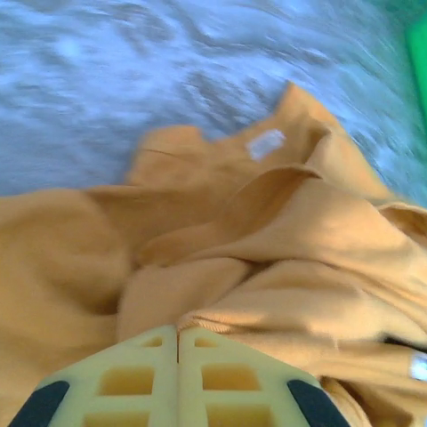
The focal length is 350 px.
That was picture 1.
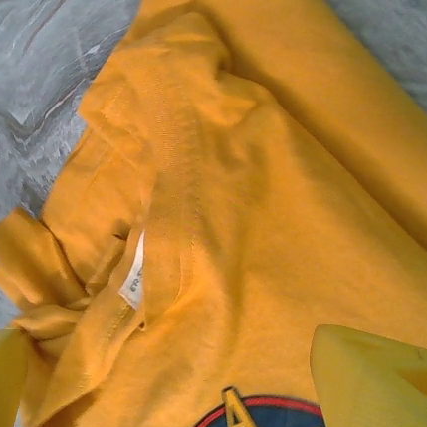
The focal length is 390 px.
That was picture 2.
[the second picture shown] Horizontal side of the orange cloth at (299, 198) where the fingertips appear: left
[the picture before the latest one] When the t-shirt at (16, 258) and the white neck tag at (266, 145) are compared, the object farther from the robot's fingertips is the white neck tag.
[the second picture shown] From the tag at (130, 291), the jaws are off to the right as seen in the photo.
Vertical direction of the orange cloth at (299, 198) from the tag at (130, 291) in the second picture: up
